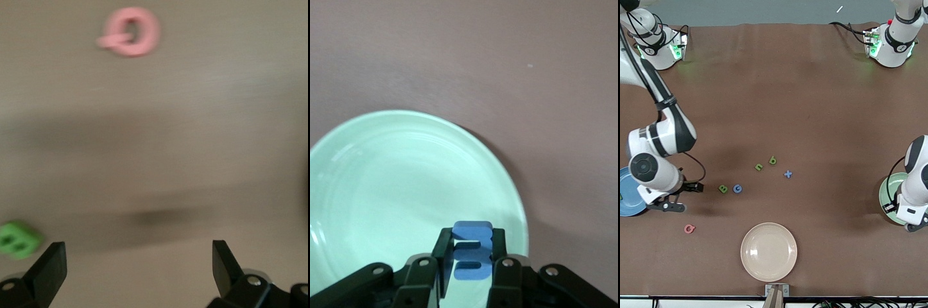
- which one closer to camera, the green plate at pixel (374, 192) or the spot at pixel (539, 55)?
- Looks like the spot at pixel (539, 55).
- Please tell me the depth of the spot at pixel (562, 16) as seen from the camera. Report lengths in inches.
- Roughly 7.8 inches from the viewpoint.
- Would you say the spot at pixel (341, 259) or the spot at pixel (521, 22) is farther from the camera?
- The spot at pixel (341, 259) is farther.
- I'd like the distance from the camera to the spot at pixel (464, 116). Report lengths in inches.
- About 8.6 inches.
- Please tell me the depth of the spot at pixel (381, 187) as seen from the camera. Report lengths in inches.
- Looks like 9.2 inches.
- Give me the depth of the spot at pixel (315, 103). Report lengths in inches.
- Roughly 9.6 inches.
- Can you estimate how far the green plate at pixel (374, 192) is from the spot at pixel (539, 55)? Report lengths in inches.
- Roughly 7.2 inches in a straight line.
